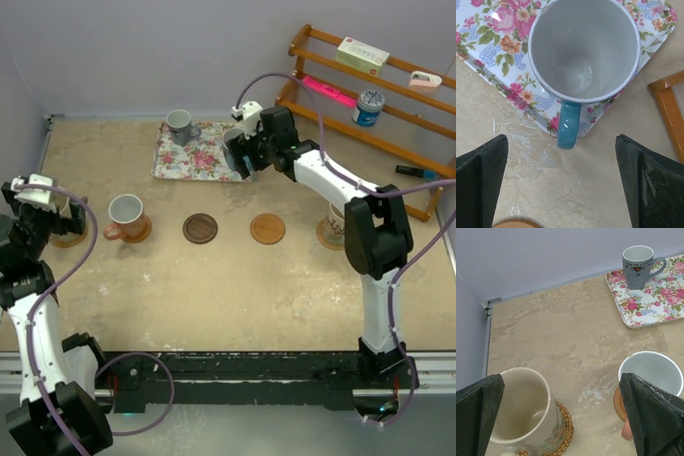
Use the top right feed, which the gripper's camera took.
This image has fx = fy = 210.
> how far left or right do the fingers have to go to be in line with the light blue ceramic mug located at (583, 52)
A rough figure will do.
0.02 metres to the right
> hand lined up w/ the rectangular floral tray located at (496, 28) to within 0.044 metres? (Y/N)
N
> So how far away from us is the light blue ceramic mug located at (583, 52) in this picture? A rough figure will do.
roughly 0.23 metres
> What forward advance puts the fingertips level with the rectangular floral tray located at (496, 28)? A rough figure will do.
roughly 0.15 metres
